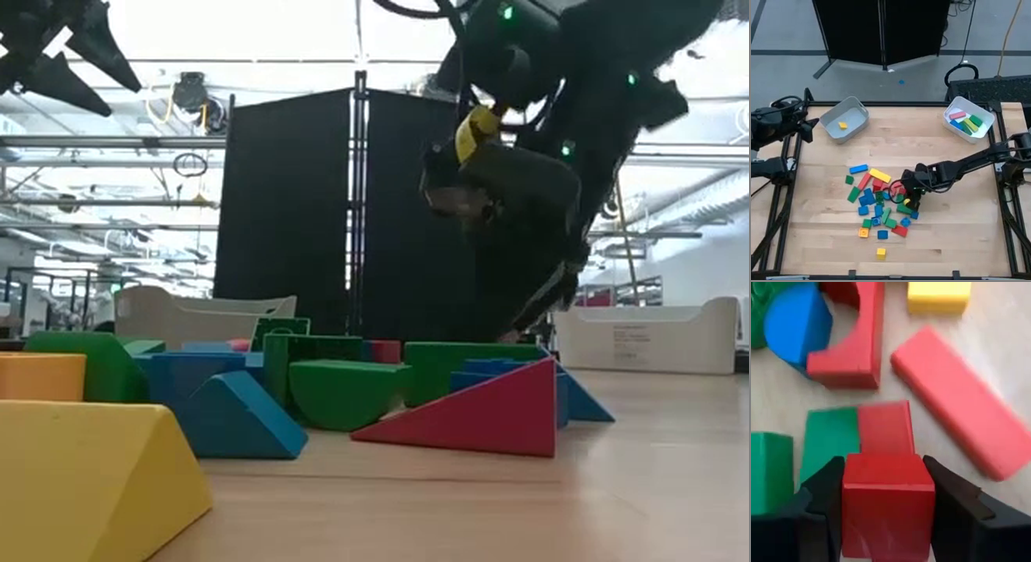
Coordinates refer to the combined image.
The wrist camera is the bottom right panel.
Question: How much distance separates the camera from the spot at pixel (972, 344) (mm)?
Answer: 133 mm

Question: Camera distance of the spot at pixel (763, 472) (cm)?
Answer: 10.8 cm

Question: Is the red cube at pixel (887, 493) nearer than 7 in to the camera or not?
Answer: yes

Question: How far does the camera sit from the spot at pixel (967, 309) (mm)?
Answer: 136 mm

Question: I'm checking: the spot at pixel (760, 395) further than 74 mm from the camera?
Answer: yes

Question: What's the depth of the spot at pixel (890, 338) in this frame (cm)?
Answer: 13.8 cm

